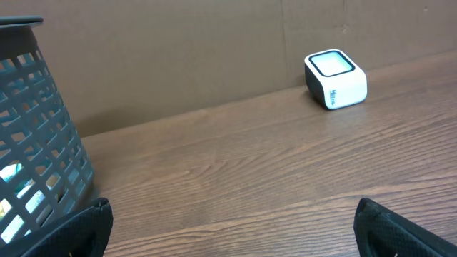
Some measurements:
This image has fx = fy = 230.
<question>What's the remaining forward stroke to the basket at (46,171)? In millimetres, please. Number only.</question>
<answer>162</answer>
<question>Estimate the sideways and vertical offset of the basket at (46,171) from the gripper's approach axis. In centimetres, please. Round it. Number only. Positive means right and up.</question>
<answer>[-23, -10]</answer>
